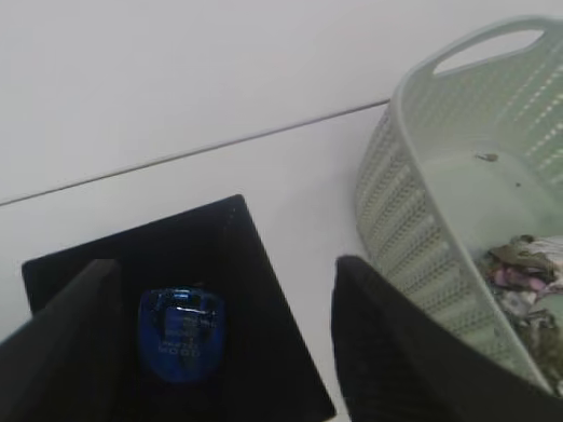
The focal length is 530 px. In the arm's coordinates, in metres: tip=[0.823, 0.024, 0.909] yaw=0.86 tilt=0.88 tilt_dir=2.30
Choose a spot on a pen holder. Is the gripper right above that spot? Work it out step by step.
Pen holder: pixel (273, 345)
Spot straight below the gripper: (174, 373)
Error right in the picture ≈ 0.022 m
Error up in the picture ≈ -0.004 m
Picture right, in the arm's axes = (cos(yaw), sin(yaw)) = (cos(0.86), sin(0.86)) = (0.652, 0.758)
Picture up, in the arm's axes = (-sin(yaw), cos(yaw)) = (-0.758, 0.652)
Move = error right * picture right + error up * picture up = 0.022 * (0.652, 0.758) + (-0.004) * (-0.758, 0.652) = (0.017, 0.014) m
New position = tip + move = (0.823, 0.024) + (0.017, 0.014) = (0.840, 0.038) m
Distance to move = sqrt(0.017^2 + 0.014^2) = 0.022 m
Lined up (within 0.02 m)? 0.022 >= 0.02, so no
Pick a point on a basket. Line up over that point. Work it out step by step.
Basket: pixel (433, 194)
Spot straight below the gripper: (174, 373)
Error right in the picture ≈ 0.087 m
Error up in the picture ≈ 0.054 m
Picture right, in the arm's axes = (cos(yaw), sin(yaw)) = (cos(0.86), sin(0.86)) = (0.652, 0.758)
Picture up, in the arm's axes = (-sin(yaw), cos(yaw)) = (-0.758, 0.652)
Move = error right * picture right + error up * picture up = 0.087 * (0.652, 0.758) + 0.054 * (-0.758, 0.652) = (0.016, 0.101) m
New position = tip + move = (0.823, 0.024) + (0.016, 0.101) = (0.839, 0.125) m
Distance to move = sqrt(0.016^2 + 0.101^2) = 0.102 m
Lined up to begin with (within 0.02 m)? 0.102 >= 0.02, so no
